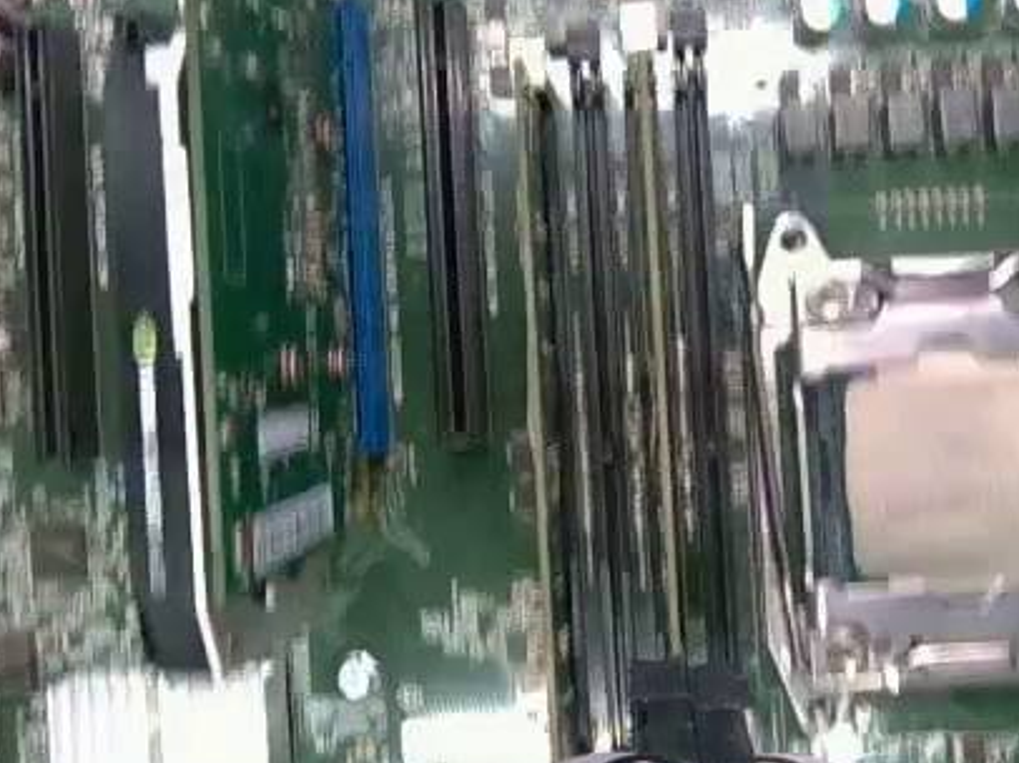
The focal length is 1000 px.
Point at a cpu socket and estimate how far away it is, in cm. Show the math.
Pixel: (965, 535)
Opposite edges: (949, 257), (968, 683)
Apparent size = √((968 − 949)² + (683 − 257)²) = 426 px
Real size ≈ 8.4 cm
Depth = focal length × real size / apparent size = 1000 × 8.4 / 426 = 19.7 cm
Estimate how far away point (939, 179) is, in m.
0.199
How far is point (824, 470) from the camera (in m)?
0.195
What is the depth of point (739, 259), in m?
0.200
